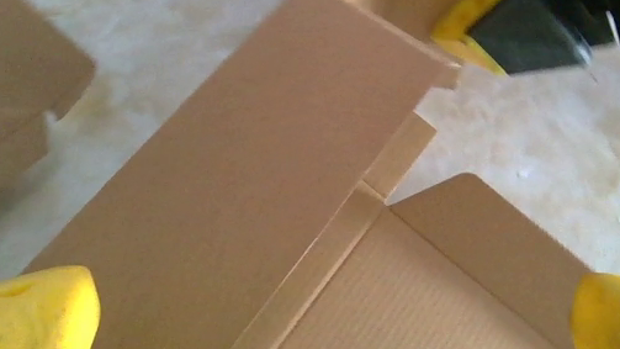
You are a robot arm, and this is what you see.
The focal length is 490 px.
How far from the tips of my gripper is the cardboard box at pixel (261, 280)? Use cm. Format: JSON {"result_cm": 3.2}
